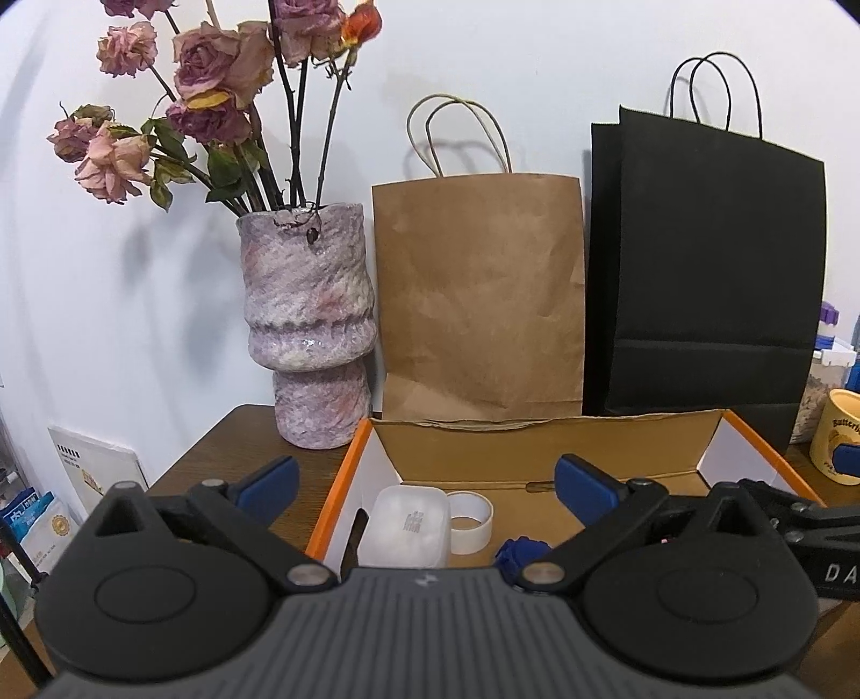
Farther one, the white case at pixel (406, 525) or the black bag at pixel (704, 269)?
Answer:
The black bag
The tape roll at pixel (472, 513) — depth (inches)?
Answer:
11 in
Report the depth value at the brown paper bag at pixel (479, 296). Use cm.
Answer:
37 cm
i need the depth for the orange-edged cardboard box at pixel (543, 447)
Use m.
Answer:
0.32 m
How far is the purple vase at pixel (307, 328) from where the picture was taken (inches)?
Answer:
13 in
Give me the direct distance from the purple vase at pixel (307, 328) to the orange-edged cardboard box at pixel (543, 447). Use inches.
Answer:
9 in
